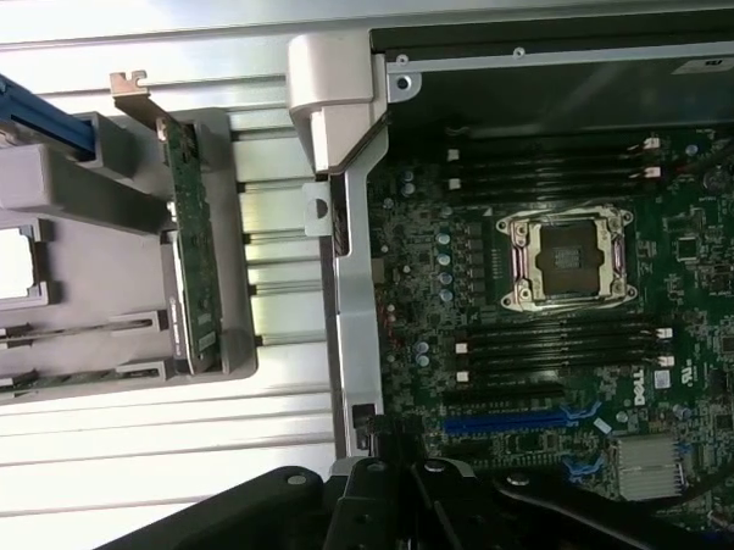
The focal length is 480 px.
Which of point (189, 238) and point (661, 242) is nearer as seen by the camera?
point (189, 238)

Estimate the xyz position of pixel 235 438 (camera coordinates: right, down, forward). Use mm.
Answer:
(-102, 127, 369)

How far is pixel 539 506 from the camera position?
0.09 m

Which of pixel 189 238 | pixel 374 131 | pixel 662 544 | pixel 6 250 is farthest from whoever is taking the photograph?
pixel 6 250

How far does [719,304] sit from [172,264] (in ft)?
1.28

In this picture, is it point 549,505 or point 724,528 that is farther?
point 724,528

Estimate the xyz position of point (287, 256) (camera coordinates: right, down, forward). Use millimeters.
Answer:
(-61, -14, 370)

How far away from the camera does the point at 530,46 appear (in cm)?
20.6

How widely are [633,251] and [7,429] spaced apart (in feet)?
1.64

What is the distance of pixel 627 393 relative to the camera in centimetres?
35.6

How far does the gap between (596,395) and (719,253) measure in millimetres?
142

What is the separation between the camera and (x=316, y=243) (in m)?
0.37

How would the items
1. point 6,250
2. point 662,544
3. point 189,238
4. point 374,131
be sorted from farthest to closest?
point 6,250 → point 189,238 → point 374,131 → point 662,544

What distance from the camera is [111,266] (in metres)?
0.36

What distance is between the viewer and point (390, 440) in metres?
0.13

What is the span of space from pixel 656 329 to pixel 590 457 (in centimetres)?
10.7

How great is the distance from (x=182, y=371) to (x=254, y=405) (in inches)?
3.51

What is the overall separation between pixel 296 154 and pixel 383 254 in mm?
103

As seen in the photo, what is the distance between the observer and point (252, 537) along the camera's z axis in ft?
0.29

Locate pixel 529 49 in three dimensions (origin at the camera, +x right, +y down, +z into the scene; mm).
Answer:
(69, -96, 206)

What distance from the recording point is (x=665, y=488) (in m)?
0.35

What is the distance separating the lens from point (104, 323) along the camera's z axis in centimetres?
35.9

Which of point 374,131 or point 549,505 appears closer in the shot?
point 549,505
